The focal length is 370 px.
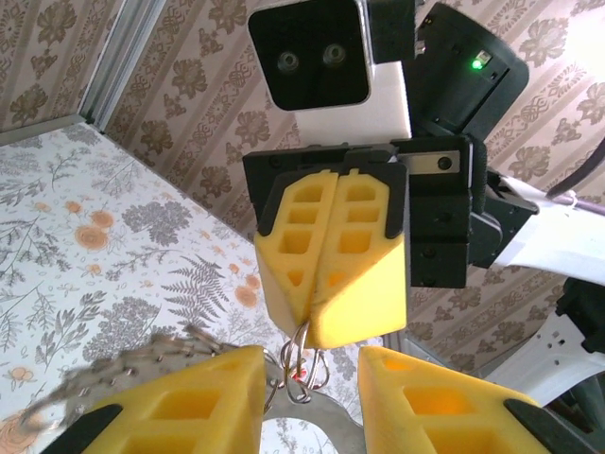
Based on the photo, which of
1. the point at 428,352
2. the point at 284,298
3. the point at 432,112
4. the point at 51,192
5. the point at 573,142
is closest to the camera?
the point at 284,298

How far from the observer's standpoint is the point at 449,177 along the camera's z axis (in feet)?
0.525

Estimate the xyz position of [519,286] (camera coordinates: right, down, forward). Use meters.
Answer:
(0.443, 0.121, 0.757)

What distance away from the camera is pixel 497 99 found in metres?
0.215

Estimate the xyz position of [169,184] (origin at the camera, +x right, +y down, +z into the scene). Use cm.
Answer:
(-24.8, -7.8, 67.0)

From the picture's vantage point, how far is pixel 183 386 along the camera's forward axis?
2.80 inches

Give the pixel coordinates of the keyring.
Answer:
(300, 363)

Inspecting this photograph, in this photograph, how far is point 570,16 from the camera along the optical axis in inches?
21.40

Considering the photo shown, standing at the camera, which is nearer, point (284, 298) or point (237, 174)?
point (284, 298)

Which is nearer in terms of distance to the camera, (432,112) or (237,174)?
(432,112)

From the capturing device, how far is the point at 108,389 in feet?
1.212

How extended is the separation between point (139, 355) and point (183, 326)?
0.072 metres

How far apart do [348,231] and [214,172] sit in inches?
25.80

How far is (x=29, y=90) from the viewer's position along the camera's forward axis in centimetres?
53.1

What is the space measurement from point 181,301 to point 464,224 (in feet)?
1.419

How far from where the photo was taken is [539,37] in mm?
560

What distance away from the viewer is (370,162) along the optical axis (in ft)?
0.470

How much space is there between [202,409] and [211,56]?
66.9 cm
